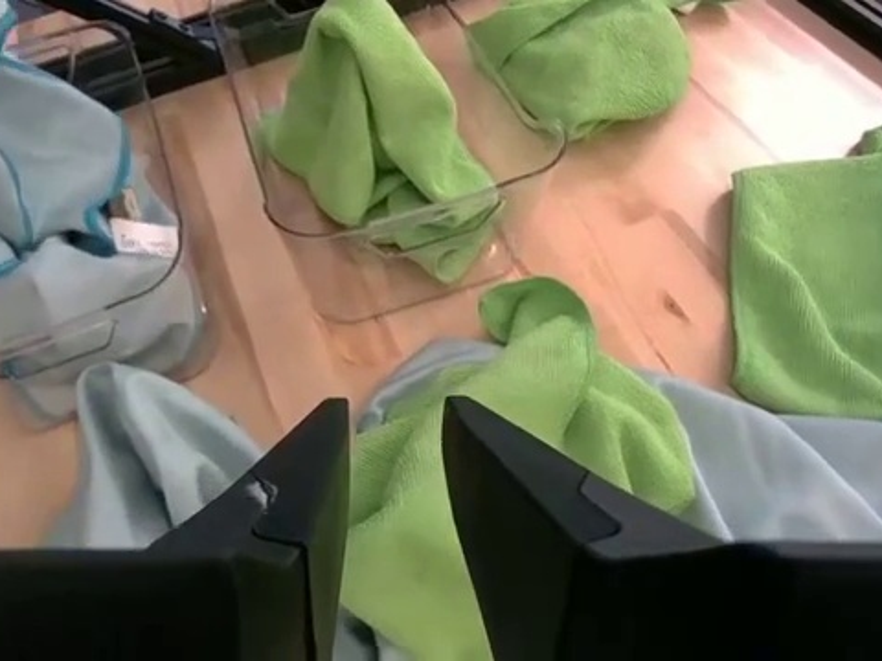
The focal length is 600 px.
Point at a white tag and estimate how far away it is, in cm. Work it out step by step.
Pixel: (142, 237)
Edge pixels: (112, 233), (179, 245)
Size in pixels = √((179 − 112)² + (245 − 233)²) = 68 px
True size ≈ 4.3 cm
Distance from the camera = focal length × true size / size in pixels = 600 × 4.3 / 68 = 37.9 cm
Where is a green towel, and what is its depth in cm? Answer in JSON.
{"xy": [554, 386], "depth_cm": 29.3}
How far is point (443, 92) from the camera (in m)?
0.375
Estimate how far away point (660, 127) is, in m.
0.456
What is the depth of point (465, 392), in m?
0.292
